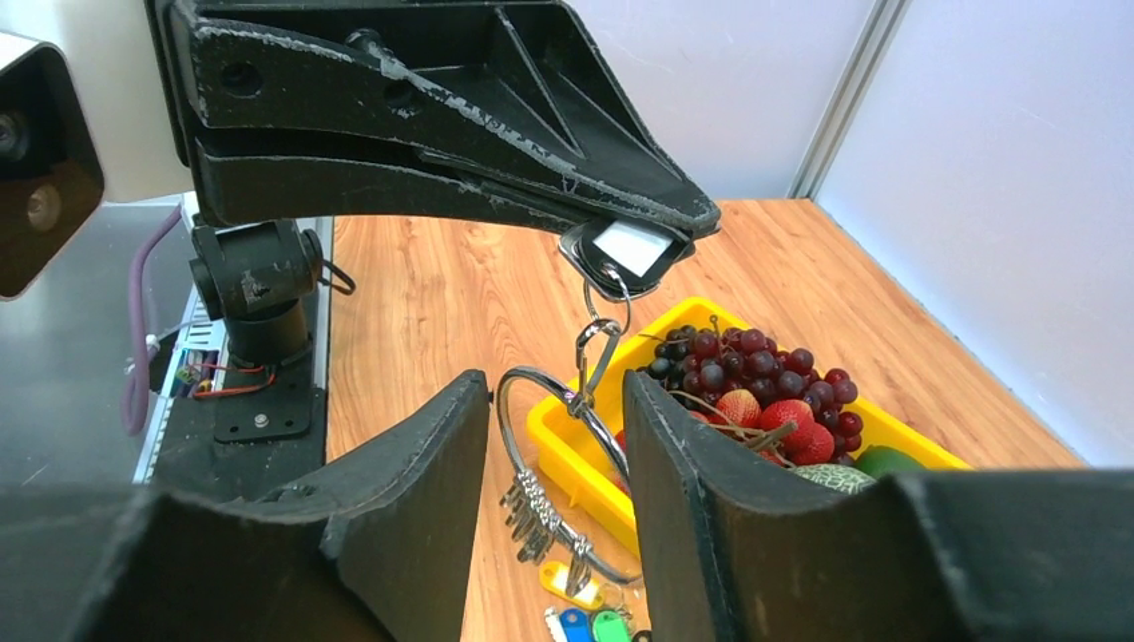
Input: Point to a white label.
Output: (629, 249)
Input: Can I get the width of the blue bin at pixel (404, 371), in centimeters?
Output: no blue bin visible
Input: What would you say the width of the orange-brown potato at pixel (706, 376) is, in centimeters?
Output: orange-brown potato not visible
